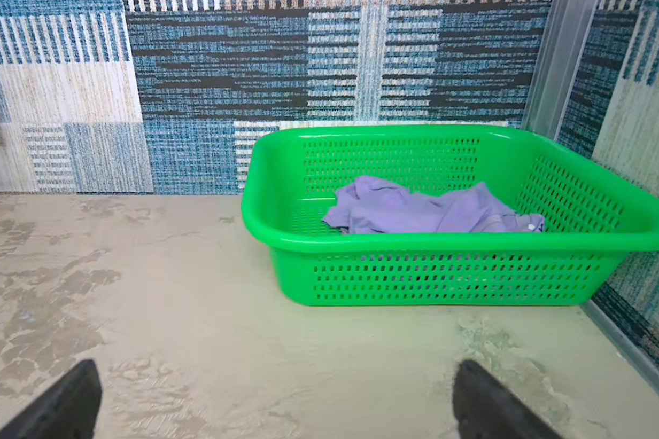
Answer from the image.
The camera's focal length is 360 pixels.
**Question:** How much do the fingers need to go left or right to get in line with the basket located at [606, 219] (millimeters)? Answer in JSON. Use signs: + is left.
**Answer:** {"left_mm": -324}

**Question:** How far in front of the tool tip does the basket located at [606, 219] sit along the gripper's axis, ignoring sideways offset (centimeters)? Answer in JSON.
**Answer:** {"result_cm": 23.3}

